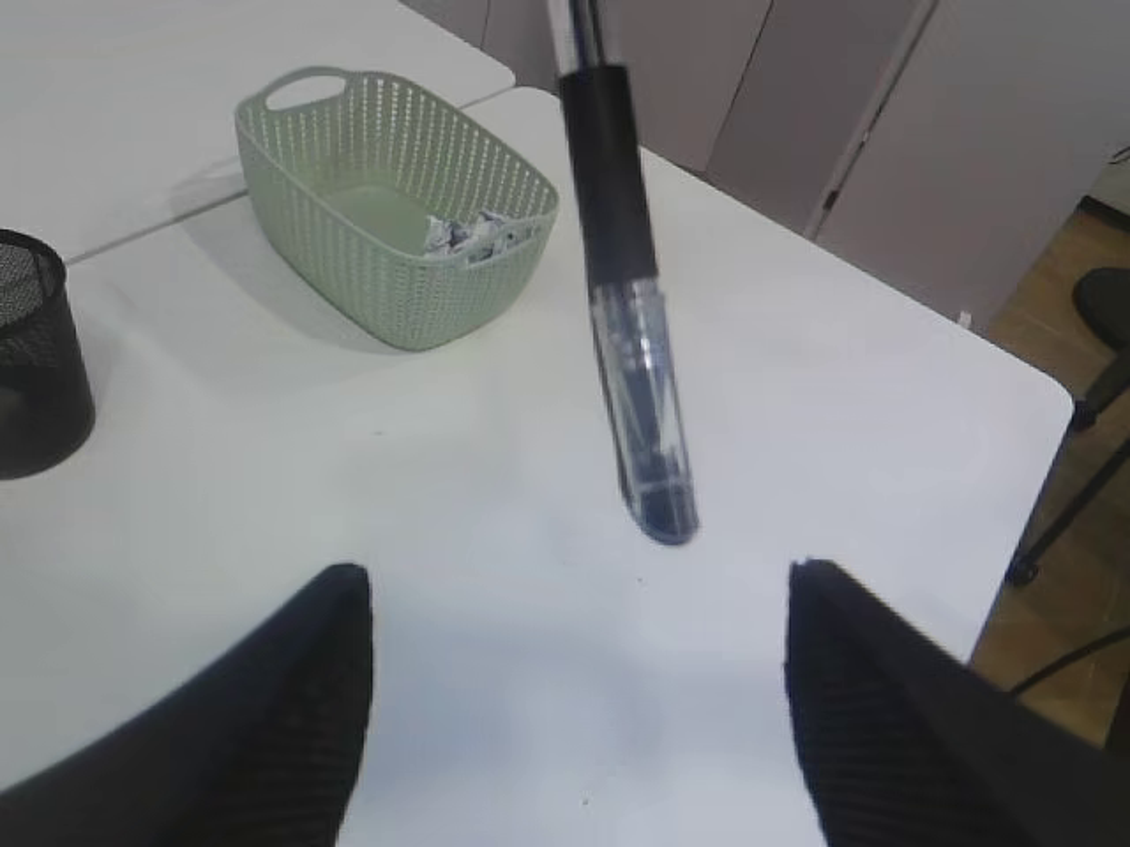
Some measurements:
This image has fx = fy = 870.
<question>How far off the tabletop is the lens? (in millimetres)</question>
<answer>The camera is at 414 millimeters.</answer>
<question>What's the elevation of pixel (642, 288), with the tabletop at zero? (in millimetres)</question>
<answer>Its height is 342 millimeters.</answer>
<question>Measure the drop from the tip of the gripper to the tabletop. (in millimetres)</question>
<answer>The tips are 309 millimeters up.</answer>
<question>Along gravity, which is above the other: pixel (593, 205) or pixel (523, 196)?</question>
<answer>It's pixel (593, 205).</answer>
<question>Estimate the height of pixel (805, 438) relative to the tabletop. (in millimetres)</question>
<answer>It's 0 millimeters up.</answer>
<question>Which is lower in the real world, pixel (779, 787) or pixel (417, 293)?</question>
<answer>It's pixel (779, 787).</answer>
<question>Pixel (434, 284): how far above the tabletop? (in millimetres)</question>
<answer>Its height is 70 millimeters.</answer>
